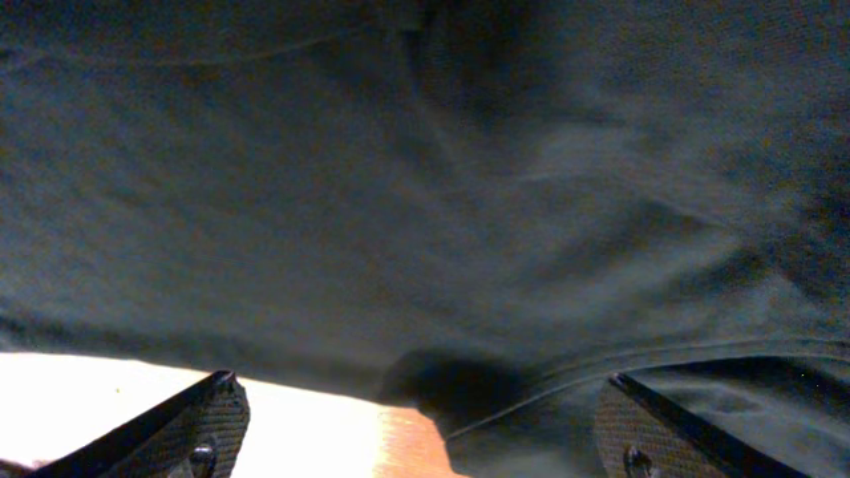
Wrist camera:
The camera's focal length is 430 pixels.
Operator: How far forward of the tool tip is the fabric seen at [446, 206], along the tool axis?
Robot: About 8.0 centimetres
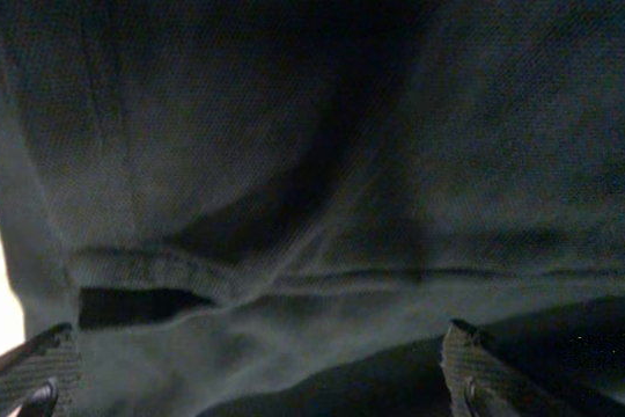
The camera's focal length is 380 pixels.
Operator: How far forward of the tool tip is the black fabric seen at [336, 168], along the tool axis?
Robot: About 1.5 centimetres
